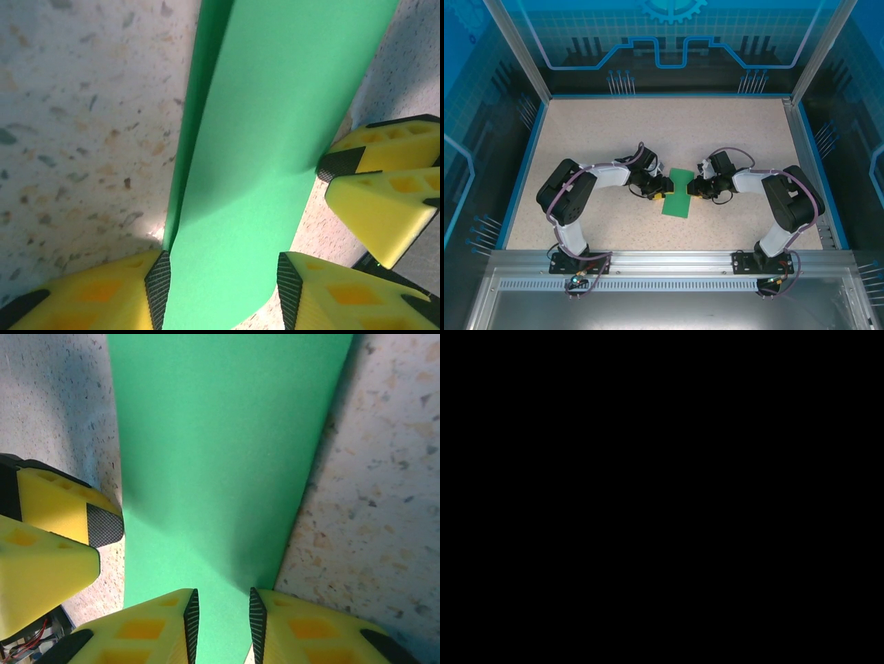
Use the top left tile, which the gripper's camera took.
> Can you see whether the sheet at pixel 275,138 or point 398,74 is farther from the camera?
Point 398,74
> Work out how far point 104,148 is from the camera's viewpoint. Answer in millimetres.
63 millimetres
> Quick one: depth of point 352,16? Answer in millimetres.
103 millimetres
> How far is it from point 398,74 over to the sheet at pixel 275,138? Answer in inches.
4.8 inches
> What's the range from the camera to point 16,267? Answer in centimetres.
6.2 centimetres
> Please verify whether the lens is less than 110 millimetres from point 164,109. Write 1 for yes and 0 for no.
1
